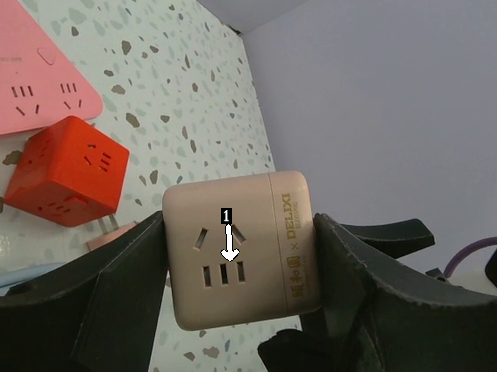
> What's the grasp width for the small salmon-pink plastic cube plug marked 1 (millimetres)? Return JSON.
{"result_mm": 55}
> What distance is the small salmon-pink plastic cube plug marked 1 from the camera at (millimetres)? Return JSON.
{"result_mm": 128}
